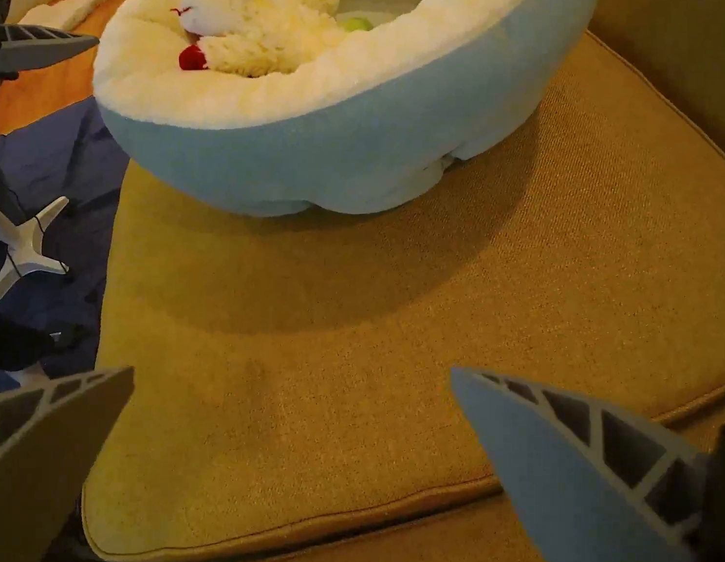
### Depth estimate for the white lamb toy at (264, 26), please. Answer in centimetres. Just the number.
33.5

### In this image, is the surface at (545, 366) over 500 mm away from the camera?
no

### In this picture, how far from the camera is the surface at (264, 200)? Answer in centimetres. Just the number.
40.1

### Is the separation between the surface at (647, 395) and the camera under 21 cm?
no

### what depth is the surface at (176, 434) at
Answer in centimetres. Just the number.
38.7

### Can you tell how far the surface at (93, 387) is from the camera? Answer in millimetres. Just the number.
90

